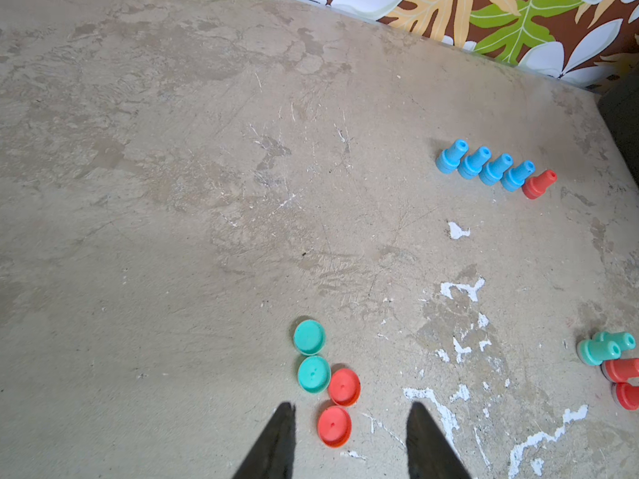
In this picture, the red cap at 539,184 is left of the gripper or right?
right
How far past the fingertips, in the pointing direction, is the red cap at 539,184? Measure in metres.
0.341
